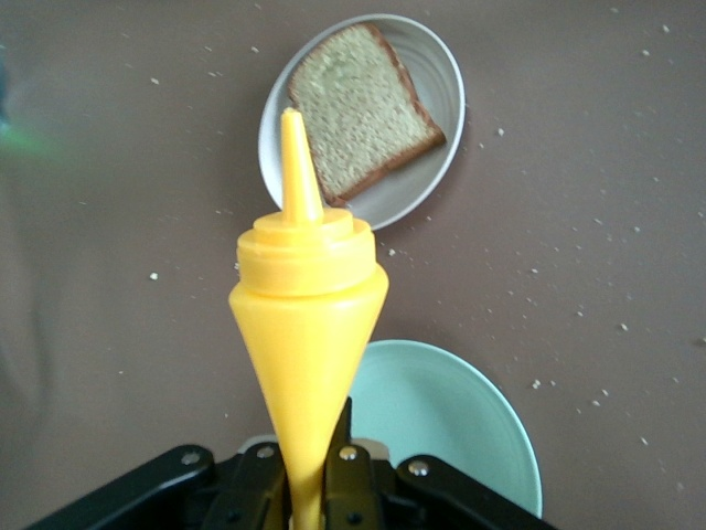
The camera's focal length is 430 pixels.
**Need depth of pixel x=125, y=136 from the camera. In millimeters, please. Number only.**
554

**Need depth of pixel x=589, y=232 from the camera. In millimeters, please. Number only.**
304

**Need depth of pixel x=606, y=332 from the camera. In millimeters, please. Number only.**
292

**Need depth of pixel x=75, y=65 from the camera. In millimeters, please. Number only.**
627

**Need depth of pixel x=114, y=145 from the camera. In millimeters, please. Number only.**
563

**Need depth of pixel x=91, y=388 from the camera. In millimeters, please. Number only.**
528

